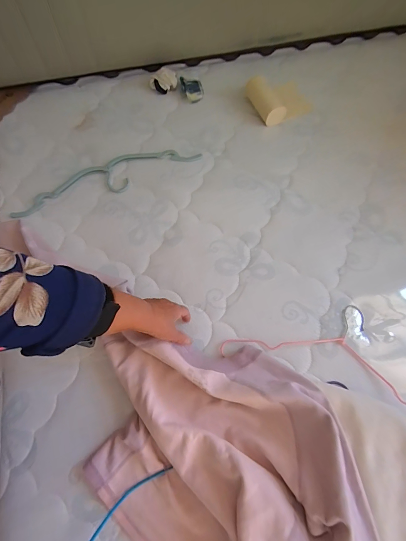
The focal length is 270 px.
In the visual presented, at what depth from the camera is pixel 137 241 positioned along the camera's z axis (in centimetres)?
57.5

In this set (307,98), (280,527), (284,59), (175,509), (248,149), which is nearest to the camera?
(280,527)

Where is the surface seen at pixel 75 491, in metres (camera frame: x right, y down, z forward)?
(-0.190, 0.330, 0.408)

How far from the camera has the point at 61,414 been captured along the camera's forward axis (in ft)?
1.473

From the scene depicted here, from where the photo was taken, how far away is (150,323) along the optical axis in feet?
1.243

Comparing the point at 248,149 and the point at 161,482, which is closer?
the point at 161,482

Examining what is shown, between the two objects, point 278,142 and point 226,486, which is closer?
point 226,486

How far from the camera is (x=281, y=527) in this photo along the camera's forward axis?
1.123 feet

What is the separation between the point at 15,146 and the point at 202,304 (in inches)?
23.01

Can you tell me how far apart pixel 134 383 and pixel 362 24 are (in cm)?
119.2

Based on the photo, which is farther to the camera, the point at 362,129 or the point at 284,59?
the point at 284,59

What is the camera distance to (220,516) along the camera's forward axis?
1.203 ft

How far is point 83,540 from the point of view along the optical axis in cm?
38.3

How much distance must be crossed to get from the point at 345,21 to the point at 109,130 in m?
0.777

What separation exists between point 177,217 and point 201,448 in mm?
427

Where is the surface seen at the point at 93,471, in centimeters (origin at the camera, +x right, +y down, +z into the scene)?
(-16.3, 29.8, 40.6)

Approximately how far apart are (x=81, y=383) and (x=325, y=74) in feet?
3.330

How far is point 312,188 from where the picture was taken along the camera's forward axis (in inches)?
25.41

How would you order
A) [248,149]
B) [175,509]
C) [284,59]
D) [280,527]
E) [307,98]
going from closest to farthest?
[280,527] → [175,509] → [248,149] → [307,98] → [284,59]

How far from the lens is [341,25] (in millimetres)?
827

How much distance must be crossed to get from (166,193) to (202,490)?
21.49 inches

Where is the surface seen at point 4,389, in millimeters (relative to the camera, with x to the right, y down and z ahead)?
(-338, 203, 465)

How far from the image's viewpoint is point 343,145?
0.692m
